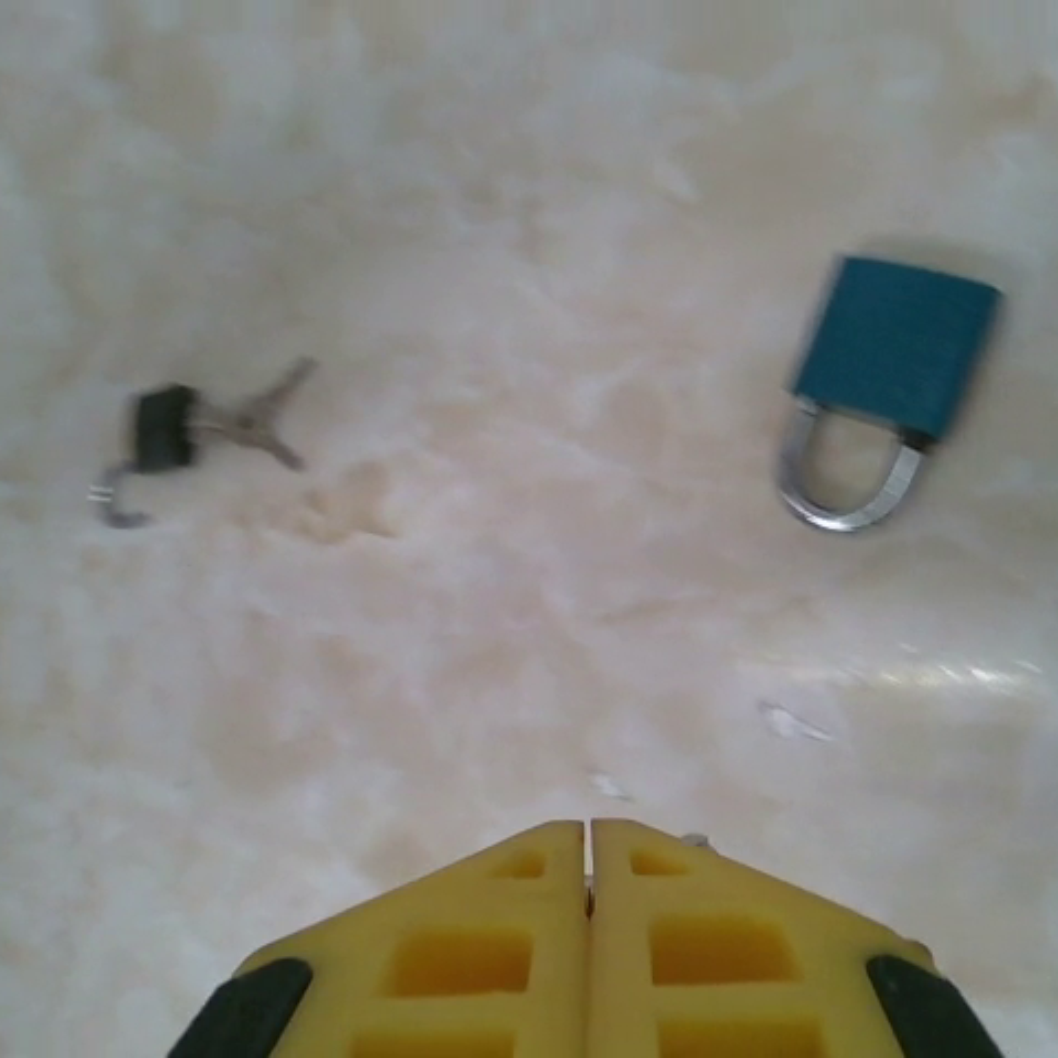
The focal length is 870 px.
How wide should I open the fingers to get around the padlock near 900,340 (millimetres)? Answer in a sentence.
A gripper closing on the padlock near 900,340 needs an opening of about 36 millimetres.
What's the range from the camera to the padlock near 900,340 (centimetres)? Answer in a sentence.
Along the camera's viewing axis, the padlock near 900,340 is 19.2 centimetres out.
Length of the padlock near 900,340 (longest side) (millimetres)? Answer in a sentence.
A ruler laid along the padlock near 900,340 would read about 62 millimetres.
